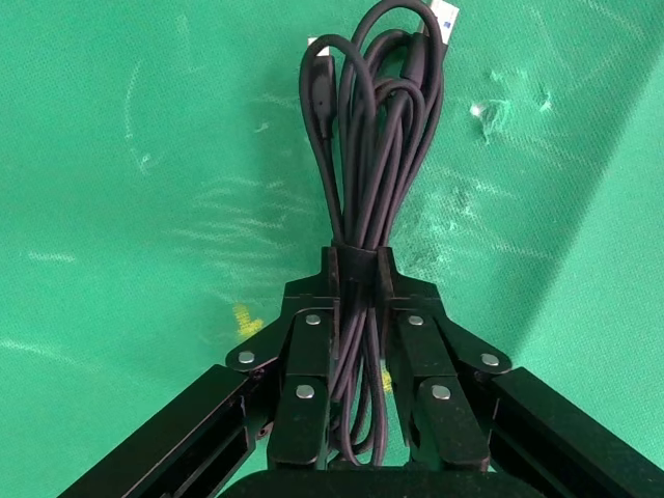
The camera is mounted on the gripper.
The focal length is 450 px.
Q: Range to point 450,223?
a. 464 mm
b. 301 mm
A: b
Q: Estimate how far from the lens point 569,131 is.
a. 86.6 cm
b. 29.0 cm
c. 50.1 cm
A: b
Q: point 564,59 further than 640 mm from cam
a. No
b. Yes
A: a
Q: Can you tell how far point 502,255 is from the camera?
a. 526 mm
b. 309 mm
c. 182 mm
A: b
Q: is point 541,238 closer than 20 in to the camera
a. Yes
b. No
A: a
